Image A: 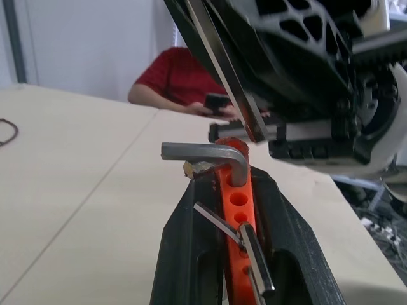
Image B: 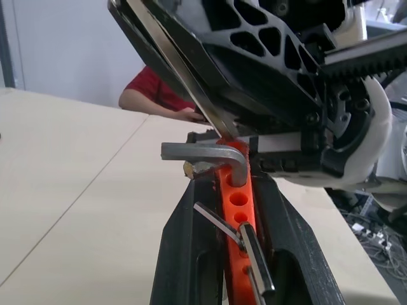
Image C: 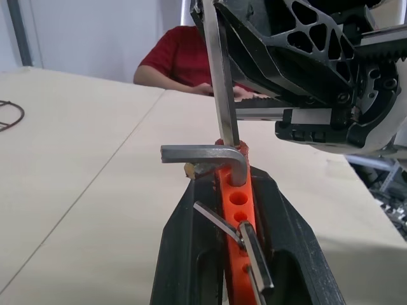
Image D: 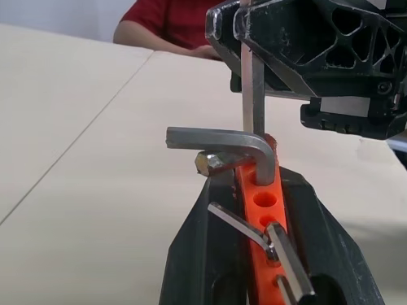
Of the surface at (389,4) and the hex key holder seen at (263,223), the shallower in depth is the hex key holder seen at (263,223).
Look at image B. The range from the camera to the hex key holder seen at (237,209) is 6.7 centimeters.
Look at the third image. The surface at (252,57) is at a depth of 7.7 centimeters.
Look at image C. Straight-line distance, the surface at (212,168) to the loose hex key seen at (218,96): 2.1 centimeters.
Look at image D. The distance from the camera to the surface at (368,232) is 27.5 centimeters.
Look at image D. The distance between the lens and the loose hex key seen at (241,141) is 6.9 centimeters.
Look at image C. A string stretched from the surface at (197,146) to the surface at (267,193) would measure 2.5 centimeters.
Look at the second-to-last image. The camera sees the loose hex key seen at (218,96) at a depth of 7.3 centimeters.
